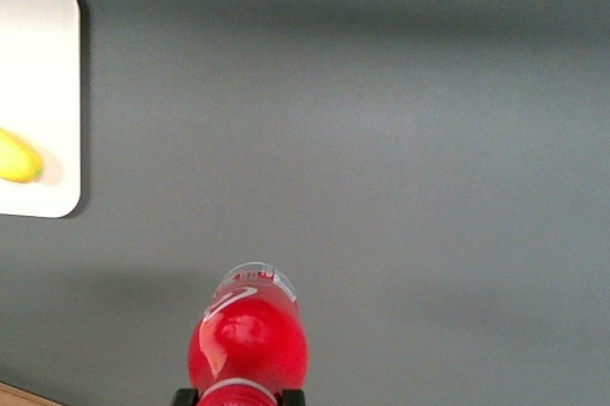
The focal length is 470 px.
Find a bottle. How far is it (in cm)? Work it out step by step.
Position in the image: (248, 356)
Edge pixels: (190, 380), (302, 381)
Size in the image = √((302 - 190)² + (381 - 380)²) = 112 px
Real size ≈ 4.7 cm
Distance from the camera = focal length · real size / size in the image = 470 · 4.7 / 112 = 19.7 cm
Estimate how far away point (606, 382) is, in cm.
63.2
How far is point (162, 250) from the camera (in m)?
0.585
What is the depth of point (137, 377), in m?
0.621
